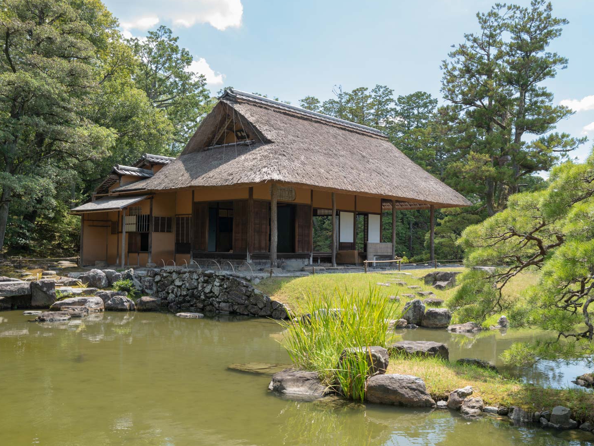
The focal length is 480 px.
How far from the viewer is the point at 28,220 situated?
21386mm

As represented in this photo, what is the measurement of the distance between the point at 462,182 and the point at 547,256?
13.9 m

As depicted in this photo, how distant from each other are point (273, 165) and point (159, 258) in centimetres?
613

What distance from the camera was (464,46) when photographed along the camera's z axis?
21.9 metres

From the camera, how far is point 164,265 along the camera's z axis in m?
15.8

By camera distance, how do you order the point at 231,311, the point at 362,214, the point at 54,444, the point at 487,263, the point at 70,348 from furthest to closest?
the point at 362,214, the point at 231,311, the point at 70,348, the point at 487,263, the point at 54,444

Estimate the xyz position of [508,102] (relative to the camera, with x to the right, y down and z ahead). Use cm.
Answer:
(962, -547, 2106)

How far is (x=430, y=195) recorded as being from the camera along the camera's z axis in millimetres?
16861

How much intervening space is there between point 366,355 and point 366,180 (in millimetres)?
9705

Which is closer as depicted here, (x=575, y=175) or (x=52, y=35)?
(x=575, y=175)

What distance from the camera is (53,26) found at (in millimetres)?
17634

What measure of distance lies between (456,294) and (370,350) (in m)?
1.57

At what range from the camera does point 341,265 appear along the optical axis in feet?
52.3

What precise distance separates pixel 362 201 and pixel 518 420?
1338cm

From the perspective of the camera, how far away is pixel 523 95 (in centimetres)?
2142

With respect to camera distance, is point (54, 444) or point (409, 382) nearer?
point (54, 444)

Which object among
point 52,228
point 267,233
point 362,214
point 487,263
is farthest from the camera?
point 52,228

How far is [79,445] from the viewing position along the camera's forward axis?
4.37 m

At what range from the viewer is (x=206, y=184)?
44.2 ft

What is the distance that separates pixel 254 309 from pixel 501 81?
16.6 m

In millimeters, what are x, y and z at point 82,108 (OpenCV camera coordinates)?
(-7950, -4274, 18431)

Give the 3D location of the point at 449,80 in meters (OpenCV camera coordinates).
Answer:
(7.28, -6.76, 22.19)

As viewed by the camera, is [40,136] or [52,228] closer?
[40,136]
